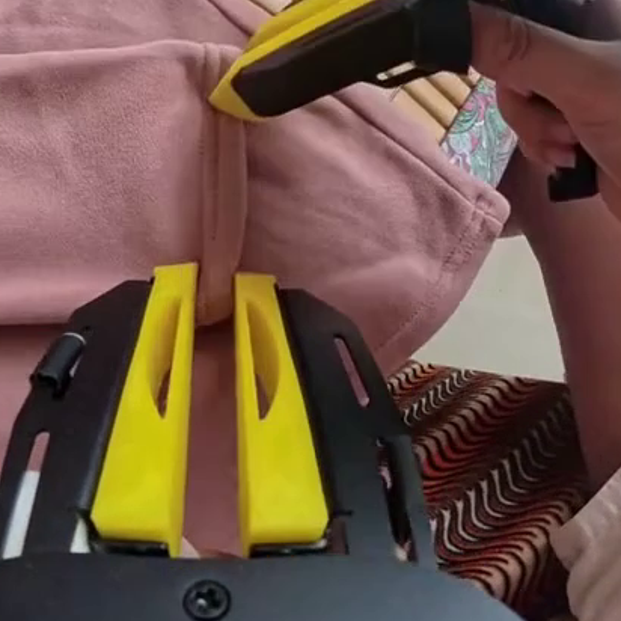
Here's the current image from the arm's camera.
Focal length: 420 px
### What depth does the camera see the spot at pixel 35,238 at? Answer in inches. Roughly is fine. Number only.
6

### How far back from the lens is the spot at pixel 24,97? Answer in inches. Roughly is fine. Number only.
6

### What depth does the camera see the spot at pixel 477,89 at? Answer in inches. Roughly is fine. Number only.
12

### Depth-wise, which is further back, the spot at pixel 510,562 or the spot at pixel 119,214?
spot at pixel 510,562

### What is the distance between the camera and the spot at pixel 6,404? Answer in inches. Roughly is fine. Number only.
7

### I need the actual distance from the spot at pixel 35,238 to the spot at pixel 510,562, not the on-screen one. Answer in inches. Roughly is fine. Number only.
16

### Is the spot at pixel 38,14 nearer than 20 inches to the camera or not? (Y/N)
Y.

